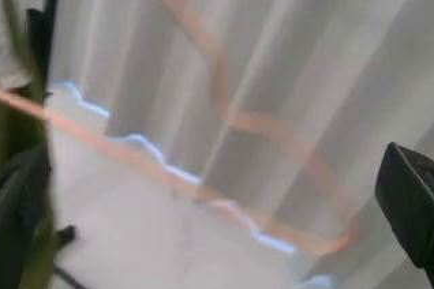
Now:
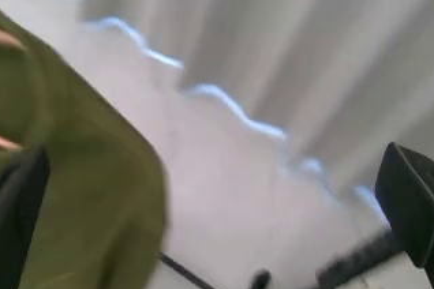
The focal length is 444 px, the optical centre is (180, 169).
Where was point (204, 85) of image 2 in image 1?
[219, 199]
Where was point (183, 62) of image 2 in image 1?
[200, 177]
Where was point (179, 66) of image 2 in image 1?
[196, 181]
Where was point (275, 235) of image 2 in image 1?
out of view
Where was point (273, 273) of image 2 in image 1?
out of view
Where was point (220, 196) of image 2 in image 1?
out of view
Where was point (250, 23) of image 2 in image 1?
[266, 146]
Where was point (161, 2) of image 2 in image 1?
[185, 123]
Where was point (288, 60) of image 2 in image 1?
[301, 181]
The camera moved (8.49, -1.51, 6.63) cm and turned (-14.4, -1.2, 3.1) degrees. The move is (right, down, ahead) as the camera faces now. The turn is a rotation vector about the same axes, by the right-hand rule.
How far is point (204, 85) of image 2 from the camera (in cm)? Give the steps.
Match in image 1: (219, 199)
Lens distortion: small
Without the rotation = (219, 199) rotated by (14.4, 1.2, -3.1) degrees = (228, 84)
Disparity in x = 228 - 204 = 24 px
Pixels from centre = 228 - 180 = 48 px
Depth = (focal length * move right - pixels from centre * move ahead) / disparity = (444 * 8.49 - 48 * 6.63) / 24 = (3769.56 - 318.24) / 24 = 3451.32 / 24 = 143.8 cm
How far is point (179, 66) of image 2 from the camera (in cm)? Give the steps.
Match in image 1: (196, 181)
Lens distortion: small
Without the rotation = (196, 181) rotated by (14.4, 1.2, -3.1) degrees = (203, 67)
Disparity in x = 203 - 179 = 24 px
Pixels from centre = 203 - 180 = 23 px
Depth = (focal length * move right - pixels from centre * move ahead) / disparity = (444 * 8.49 - 23 * 6.63) / 24 = (3769.56 - 152.49) / 24 = 3617.07 / 24 = 150.7 cm
